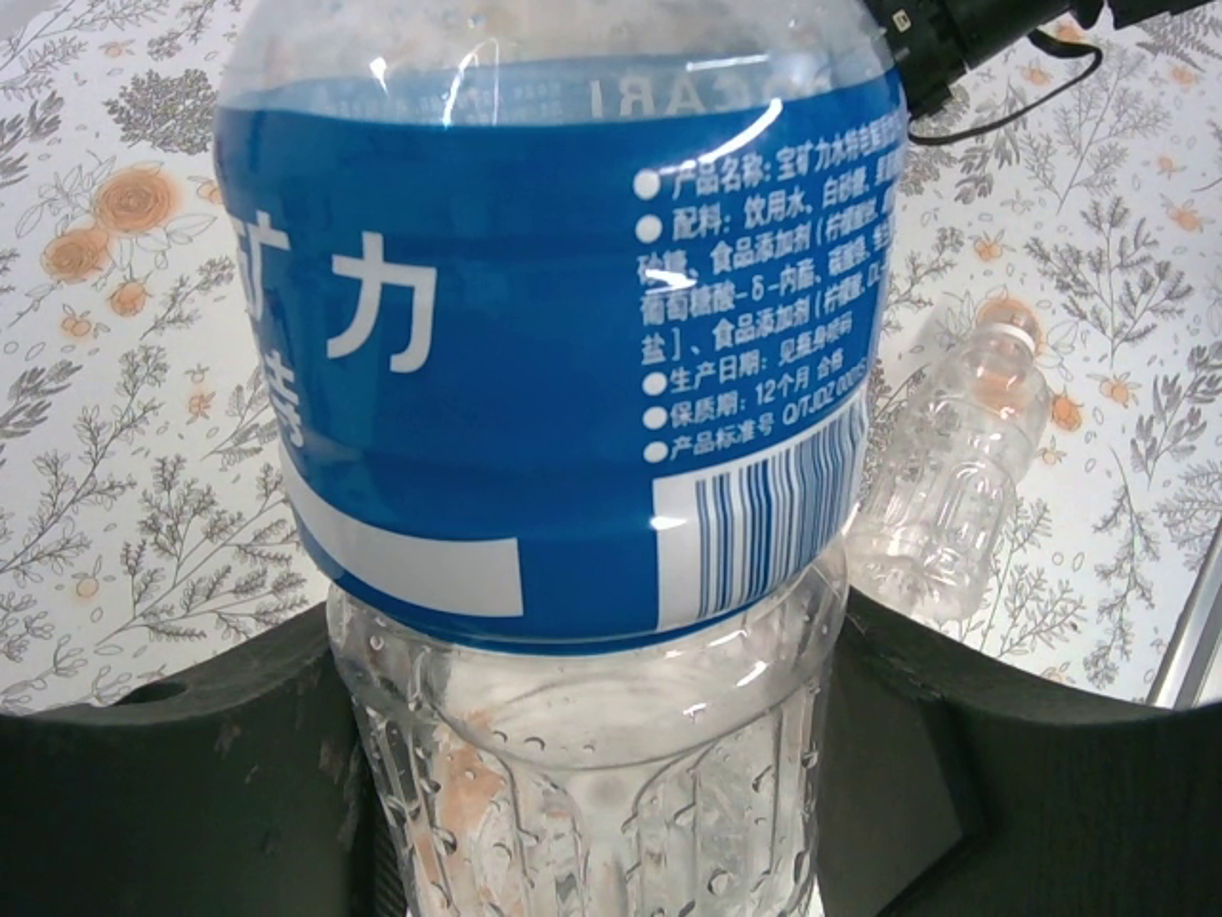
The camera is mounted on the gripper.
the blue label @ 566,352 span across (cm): 5.8
